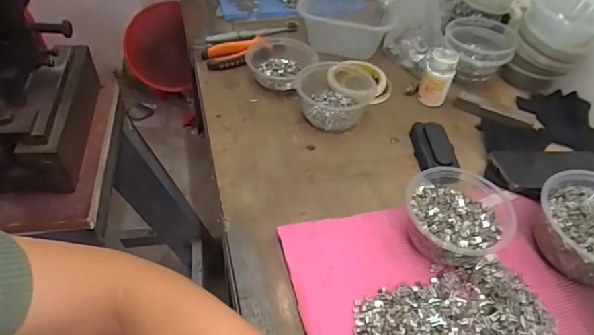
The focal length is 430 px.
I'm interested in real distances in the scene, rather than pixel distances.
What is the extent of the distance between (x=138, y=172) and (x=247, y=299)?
0.538m

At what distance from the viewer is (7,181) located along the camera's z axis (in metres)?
0.550

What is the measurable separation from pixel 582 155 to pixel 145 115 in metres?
1.441

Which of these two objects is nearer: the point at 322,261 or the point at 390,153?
the point at 322,261

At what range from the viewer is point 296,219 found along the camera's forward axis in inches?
20.40

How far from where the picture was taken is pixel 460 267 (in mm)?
468

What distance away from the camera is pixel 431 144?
1.980 ft

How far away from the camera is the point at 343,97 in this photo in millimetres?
658

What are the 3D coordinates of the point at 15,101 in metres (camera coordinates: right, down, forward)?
(-0.367, -0.086, 0.557)

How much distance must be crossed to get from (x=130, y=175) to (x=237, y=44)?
374 mm

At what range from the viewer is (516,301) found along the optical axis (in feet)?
1.416

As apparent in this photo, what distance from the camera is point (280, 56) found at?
0.707 meters

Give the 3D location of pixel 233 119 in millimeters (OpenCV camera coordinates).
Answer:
(-92, -70, 618)

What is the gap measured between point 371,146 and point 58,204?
427 mm

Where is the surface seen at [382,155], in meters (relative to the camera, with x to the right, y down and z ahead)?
(0.119, -0.017, 0.600)

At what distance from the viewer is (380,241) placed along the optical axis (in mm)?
492

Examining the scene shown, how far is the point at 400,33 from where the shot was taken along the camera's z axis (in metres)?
0.727

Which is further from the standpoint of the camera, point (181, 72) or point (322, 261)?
point (181, 72)

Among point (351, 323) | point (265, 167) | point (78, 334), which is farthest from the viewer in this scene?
point (265, 167)

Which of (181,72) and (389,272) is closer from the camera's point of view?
(389,272)

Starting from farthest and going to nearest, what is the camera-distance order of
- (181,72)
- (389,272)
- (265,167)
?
1. (181,72)
2. (265,167)
3. (389,272)

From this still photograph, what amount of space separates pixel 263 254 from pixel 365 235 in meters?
0.119

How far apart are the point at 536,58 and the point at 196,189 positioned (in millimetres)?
1102
